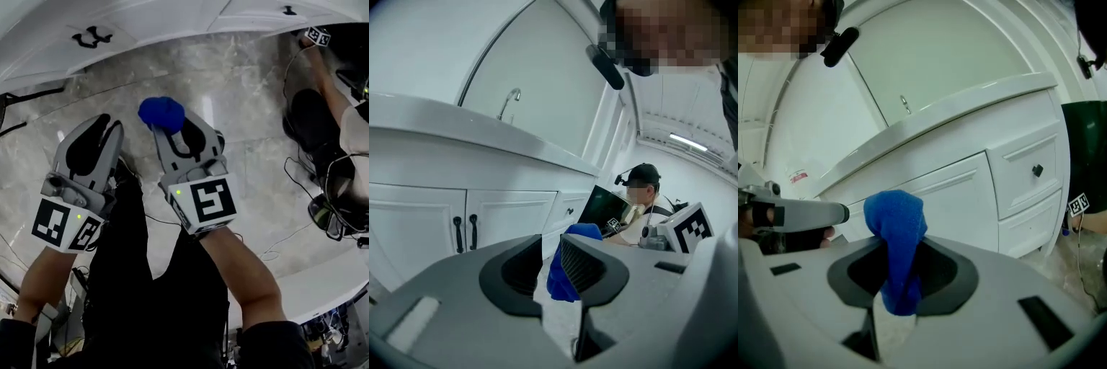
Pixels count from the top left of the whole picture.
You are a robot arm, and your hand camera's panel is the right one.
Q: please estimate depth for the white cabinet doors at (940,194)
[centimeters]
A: Somewhere near 30.4 centimeters.
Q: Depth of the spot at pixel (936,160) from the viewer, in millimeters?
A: About 273 millimeters from the camera.
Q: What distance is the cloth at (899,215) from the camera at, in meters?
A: Around 0.087 meters.
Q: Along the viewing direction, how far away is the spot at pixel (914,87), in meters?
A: About 0.839 meters.
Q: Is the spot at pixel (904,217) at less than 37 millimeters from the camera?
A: No.
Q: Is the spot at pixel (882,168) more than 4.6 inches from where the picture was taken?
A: Yes.
